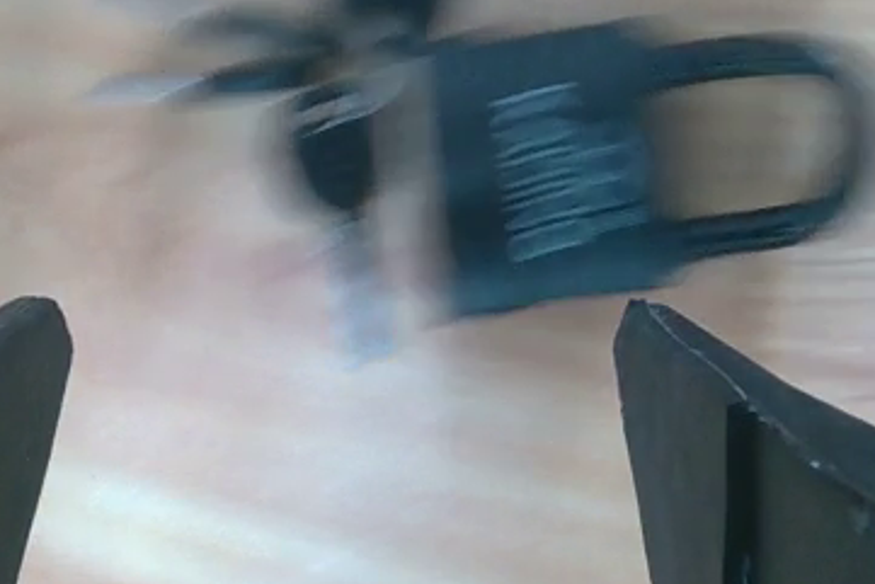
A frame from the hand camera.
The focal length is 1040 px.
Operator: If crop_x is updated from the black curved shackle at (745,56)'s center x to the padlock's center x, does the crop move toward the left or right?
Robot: left
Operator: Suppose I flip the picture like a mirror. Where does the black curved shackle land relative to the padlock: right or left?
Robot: left
